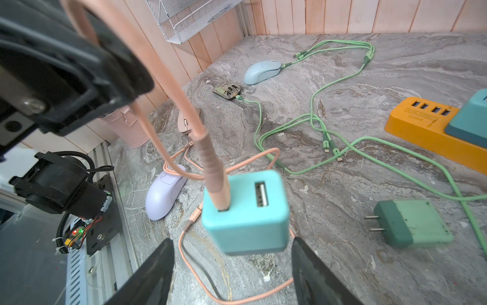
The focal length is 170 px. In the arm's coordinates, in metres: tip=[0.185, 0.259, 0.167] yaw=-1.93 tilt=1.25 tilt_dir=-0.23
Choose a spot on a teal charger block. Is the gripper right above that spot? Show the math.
Teal charger block: pixel (246, 221)
Spot straight below the gripper: (234, 247)
Gap right in the image ≈ 0.014 m
Gap up in the image ≈ 0.002 m
Image right, in the arm's axes = (cos(yaw), sin(yaw)) = (cos(-1.93), sin(-1.93)) = (-0.352, -0.936)
Image up, in the arm's axes = (-sin(yaw), cos(yaw)) = (0.936, -0.352)
Move = gap right * image right + gap up * image up = 0.014 * (-0.352, -0.936) + 0.002 * (0.936, -0.352) = (-0.003, -0.014) m
Target = tip + move = (0.185, 0.259) + (-0.003, -0.014) = (0.182, 0.245) m
Length of the move = sqrt((-0.003)^2 + (-0.014)^2) = 0.014 m
Lined up (within 0.02 m)? 0.014 < 0.02, so yes
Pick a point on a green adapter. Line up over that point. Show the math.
Green adapter: pixel (411, 224)
Spot straight below the gripper: (234, 247)
Gap right in the image ≈ 0.143 m
Gap up in the image ≈ 0.042 m
Image right, in the arm's axes = (cos(yaw), sin(yaw)) = (cos(-1.93), sin(-1.93)) = (-0.352, -0.936)
Image up, in the arm's axes = (-sin(yaw), cos(yaw)) = (0.936, -0.352)
Move = gap right * image right + gap up * image up = 0.143 * (-0.352, -0.936) + 0.042 * (0.936, -0.352) = (-0.011, -0.149) m
Target = tip + move = (0.185, 0.259) + (-0.011, -0.149) = (0.174, 0.110) m
Length of the move = sqrt((-0.011)^2 + (-0.149)^2) = 0.149 m
Lined up to begin with (within 0.02 m)? 0.149 >= 0.02, so no
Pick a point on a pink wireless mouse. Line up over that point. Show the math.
Pink wireless mouse: pixel (164, 189)
Spot straight below the gripper: (234, 247)
Gap right in the image ≈ -0.187 m
Gap up in the image ≈ 0.141 m
Image right, in the arm's axes = (cos(yaw), sin(yaw)) = (cos(-1.93), sin(-1.93)) = (-0.352, -0.936)
Image up, in the arm's axes = (-sin(yaw), cos(yaw)) = (0.936, -0.352)
Move = gap right * image right + gap up * image up = -0.187 * (-0.352, -0.936) + 0.141 * (0.936, -0.352) = (0.198, 0.125) m
Target = tip + move = (0.185, 0.259) + (0.198, 0.125) = (0.383, 0.384) m
Length of the move = sqrt(0.198^2 + 0.125^2) = 0.234 m
Lined up to begin with (within 0.02 m)? 0.234 >= 0.02, so no
